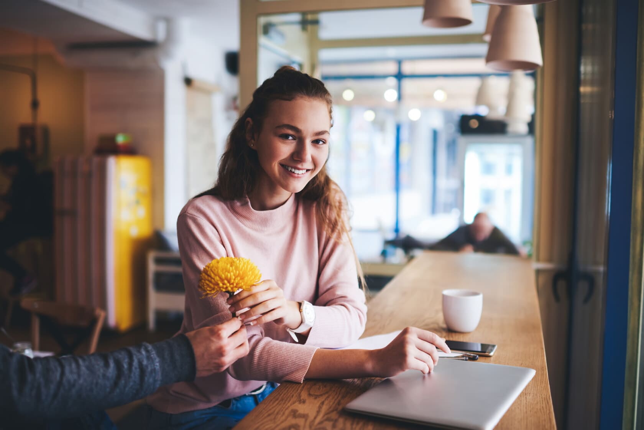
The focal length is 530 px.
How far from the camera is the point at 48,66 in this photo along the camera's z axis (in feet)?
20.0

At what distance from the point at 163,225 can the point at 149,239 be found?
0.67 ft

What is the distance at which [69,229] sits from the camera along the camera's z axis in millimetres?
4934

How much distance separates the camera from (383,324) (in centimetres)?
152

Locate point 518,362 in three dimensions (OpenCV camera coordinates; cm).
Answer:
(43, 33, 117)

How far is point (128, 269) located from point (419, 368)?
455 centimetres

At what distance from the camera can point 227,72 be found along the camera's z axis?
644 cm

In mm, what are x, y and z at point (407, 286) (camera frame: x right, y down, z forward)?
(332, 278, 2072)

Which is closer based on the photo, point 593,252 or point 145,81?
point 593,252

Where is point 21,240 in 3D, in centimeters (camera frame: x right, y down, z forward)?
(-302, 25, 535)

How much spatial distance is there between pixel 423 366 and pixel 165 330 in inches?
176

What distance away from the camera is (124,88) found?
543cm

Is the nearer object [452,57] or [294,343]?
[294,343]

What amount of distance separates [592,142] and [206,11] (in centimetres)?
370

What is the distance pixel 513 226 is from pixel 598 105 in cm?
447

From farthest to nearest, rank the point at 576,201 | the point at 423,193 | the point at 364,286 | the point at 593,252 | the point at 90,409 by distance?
the point at 423,193
the point at 576,201
the point at 593,252
the point at 364,286
the point at 90,409

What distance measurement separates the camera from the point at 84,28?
4633 millimetres

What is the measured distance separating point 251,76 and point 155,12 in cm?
257

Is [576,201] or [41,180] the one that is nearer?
[576,201]

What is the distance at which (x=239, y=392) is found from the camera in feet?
4.10

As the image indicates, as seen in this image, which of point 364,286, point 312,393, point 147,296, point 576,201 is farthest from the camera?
point 147,296

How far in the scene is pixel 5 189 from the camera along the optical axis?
248 inches

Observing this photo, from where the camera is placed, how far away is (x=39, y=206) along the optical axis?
537cm
